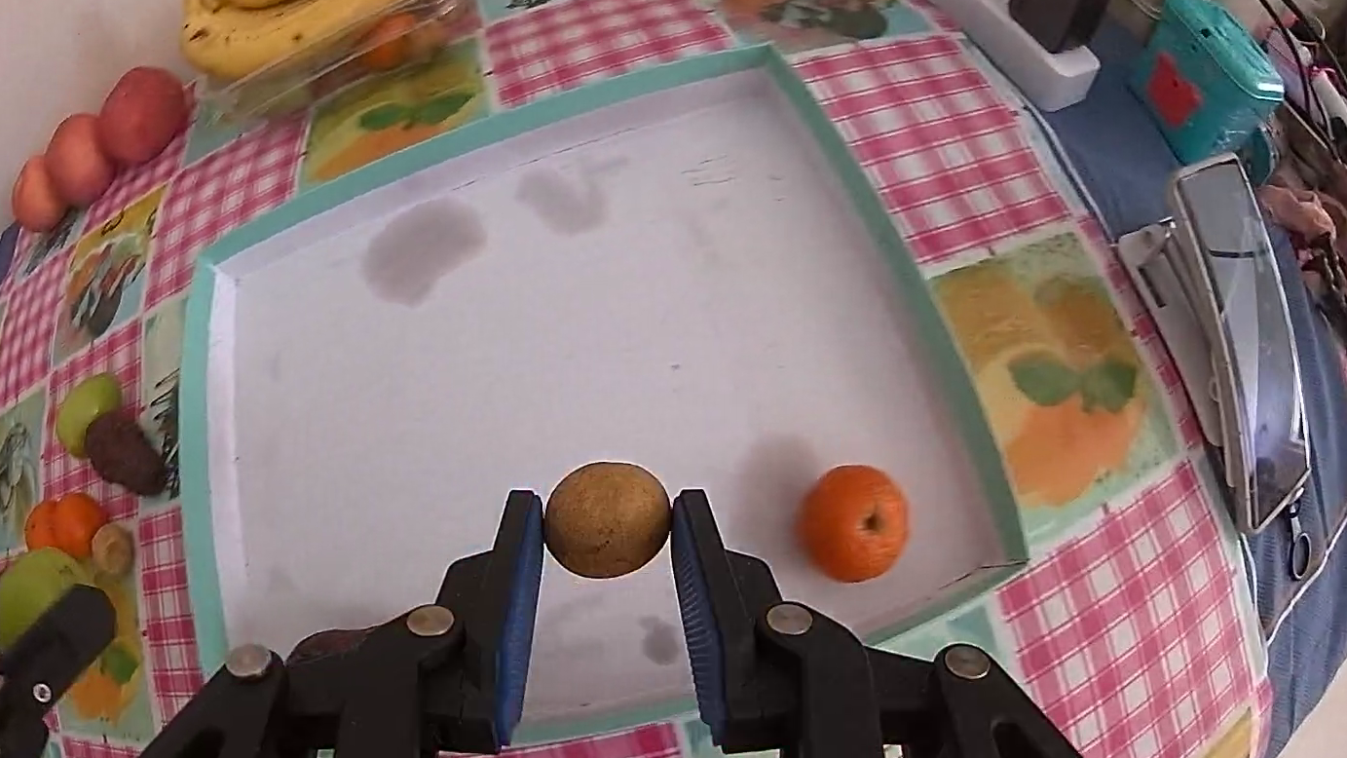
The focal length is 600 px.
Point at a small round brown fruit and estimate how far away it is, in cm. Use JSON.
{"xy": [609, 519], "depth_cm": 11.0}
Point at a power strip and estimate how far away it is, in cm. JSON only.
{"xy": [1013, 27], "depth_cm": 23.1}
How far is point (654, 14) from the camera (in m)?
0.298
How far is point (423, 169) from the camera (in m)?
0.250
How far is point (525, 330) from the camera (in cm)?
23.0
